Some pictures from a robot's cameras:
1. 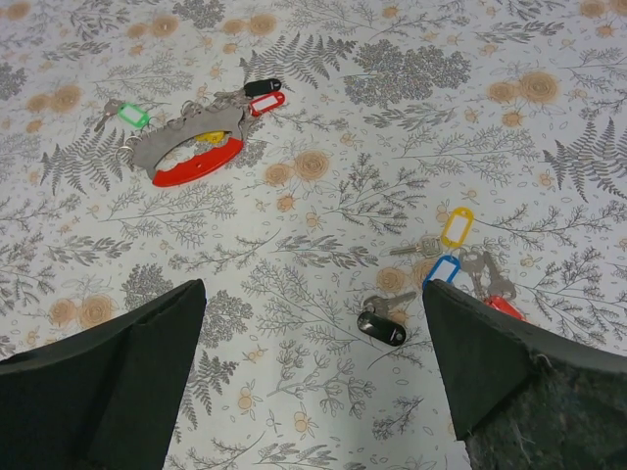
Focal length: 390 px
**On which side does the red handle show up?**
Left.

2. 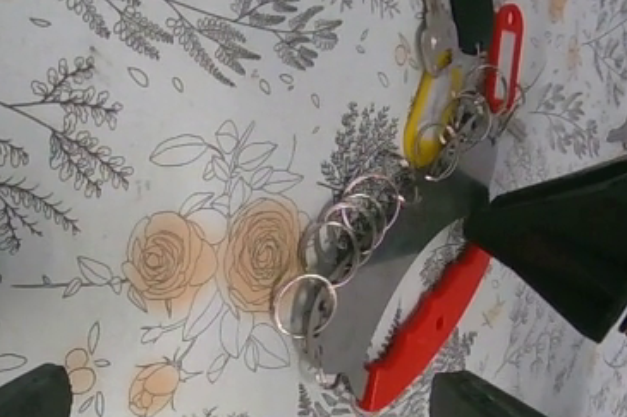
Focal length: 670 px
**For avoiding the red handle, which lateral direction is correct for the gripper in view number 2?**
Left.

